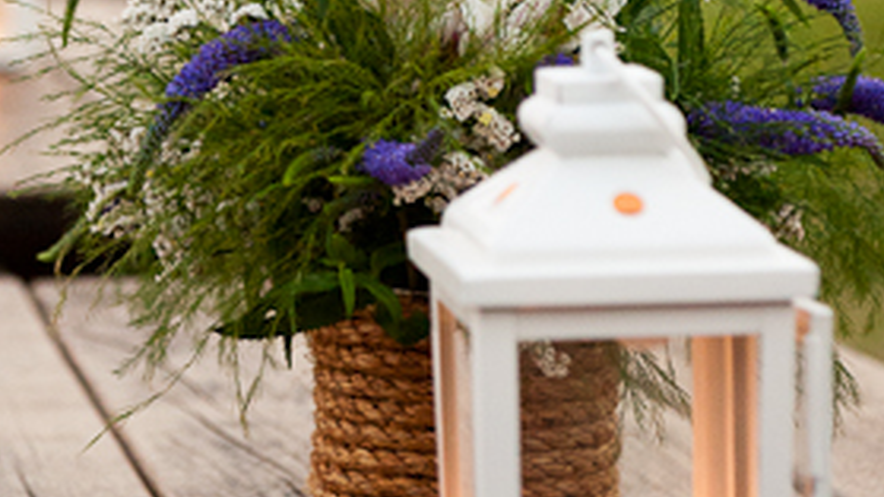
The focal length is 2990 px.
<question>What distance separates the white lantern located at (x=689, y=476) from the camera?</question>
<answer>Around 0.94 m.</answer>
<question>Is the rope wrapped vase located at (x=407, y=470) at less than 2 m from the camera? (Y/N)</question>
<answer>Y</answer>
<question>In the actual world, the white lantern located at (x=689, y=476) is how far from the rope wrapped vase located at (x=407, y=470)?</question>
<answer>~0.13 m</answer>
